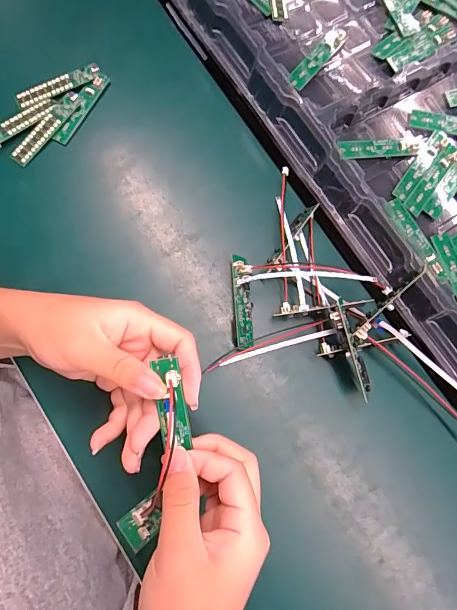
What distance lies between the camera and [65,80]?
0.374m

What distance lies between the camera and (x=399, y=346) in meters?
0.336

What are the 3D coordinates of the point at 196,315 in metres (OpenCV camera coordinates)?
(-0.028, 0.009, 0.340)

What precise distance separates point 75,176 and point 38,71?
0.136 meters

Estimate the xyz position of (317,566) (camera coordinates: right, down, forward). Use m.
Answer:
(0.069, 0.205, 0.302)

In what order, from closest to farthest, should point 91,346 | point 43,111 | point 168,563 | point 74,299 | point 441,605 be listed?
1. point 168,563
2. point 91,346
3. point 74,299
4. point 441,605
5. point 43,111

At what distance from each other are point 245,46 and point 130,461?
1.156ft

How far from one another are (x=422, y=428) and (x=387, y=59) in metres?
0.347

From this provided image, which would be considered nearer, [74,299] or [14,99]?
[74,299]

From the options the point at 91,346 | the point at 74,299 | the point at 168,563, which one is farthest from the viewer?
the point at 74,299

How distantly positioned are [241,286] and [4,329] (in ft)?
0.595

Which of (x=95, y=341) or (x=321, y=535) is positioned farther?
(x=321, y=535)

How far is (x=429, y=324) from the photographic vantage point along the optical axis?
0.323 meters

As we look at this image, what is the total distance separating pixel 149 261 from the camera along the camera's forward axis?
349 millimetres

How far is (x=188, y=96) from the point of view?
0.389m

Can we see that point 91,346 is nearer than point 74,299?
Yes

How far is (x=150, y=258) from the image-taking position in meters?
0.350

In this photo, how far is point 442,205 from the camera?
1.141ft

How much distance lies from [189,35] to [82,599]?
1.575 ft

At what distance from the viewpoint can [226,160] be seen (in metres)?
0.373

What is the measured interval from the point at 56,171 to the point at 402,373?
364 millimetres

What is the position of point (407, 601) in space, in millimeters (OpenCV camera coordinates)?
(138, 228, 297)

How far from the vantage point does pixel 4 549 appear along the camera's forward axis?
0.663 feet
